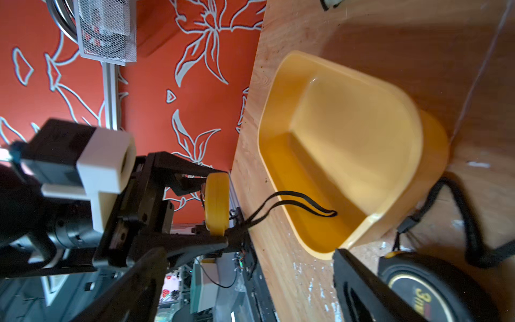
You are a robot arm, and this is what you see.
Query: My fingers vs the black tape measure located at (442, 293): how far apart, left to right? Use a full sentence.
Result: The sideways correction needed to align the end effector with the black tape measure located at (442, 293) is 12 centimetres to the right.
